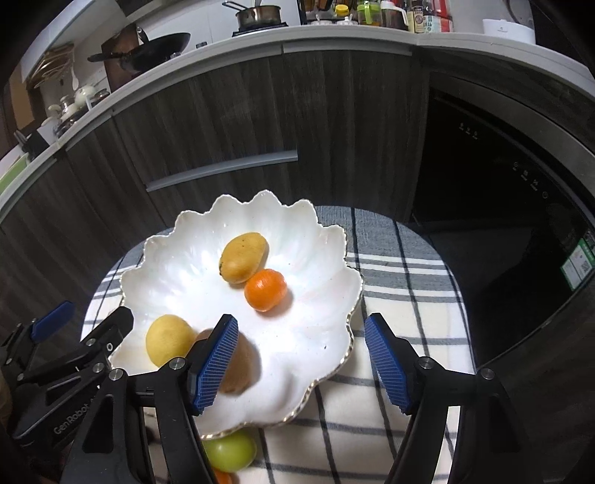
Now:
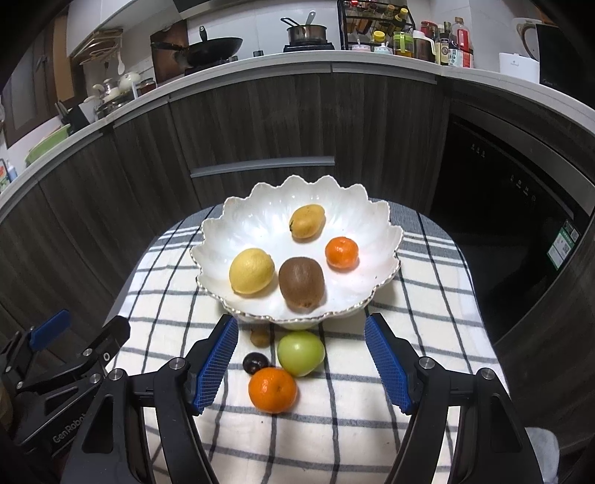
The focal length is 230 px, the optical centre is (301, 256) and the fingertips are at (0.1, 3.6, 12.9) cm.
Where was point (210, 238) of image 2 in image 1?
[130, 294]
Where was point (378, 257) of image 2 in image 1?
[333, 307]
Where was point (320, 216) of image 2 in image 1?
[259, 250]
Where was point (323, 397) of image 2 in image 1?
out of view
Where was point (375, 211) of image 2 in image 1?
[326, 239]
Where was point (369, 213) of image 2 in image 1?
[320, 241]
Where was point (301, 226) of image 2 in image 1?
[232, 270]
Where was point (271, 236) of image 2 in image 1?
[203, 280]
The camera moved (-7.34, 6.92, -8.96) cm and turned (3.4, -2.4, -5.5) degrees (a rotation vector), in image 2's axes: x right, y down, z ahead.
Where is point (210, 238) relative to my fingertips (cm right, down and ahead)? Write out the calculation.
Same point in image 1: (130, 294)
Lens distortion: too large to triangulate
Depth ≈ 32.6 cm
Right of the camera ≈ -13.7 cm
Down from the camera ≈ -2.7 cm
From the fingertips = (right, down, depth) - fingertips = (-13.7, -2.7, 32.6) - (0.1, 3.6, 12.9) = (-13.8, -6.3, 19.7) cm
Between the fingers? no
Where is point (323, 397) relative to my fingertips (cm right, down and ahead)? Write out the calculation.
Same point in image 1: out of view, so can't triangulate
Depth ≈ 20.7 cm
Right of the camera ≈ 2.4 cm
Down from the camera ≈ 14.8 cm
From the fingertips = (right, down, depth) - fingertips = (2.4, 14.8, 20.7) - (0.1, 3.6, 12.9) = (2.3, 11.2, 7.8) cm
Between the fingers? no
